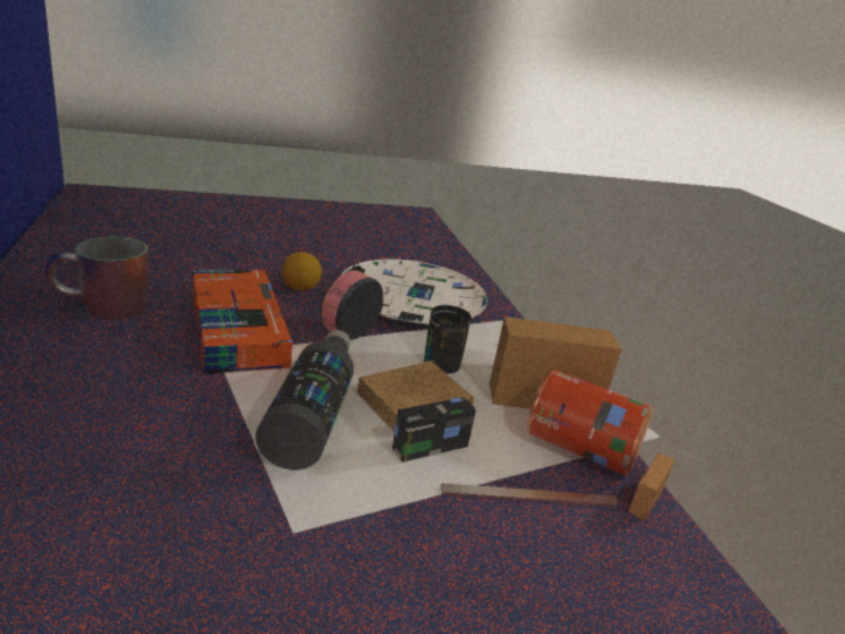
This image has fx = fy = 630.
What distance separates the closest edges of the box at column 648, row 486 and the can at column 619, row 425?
15 millimeters
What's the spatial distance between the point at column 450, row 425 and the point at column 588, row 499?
146 millimeters
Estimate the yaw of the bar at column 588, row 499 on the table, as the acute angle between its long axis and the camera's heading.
83°
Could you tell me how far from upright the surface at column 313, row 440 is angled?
1°
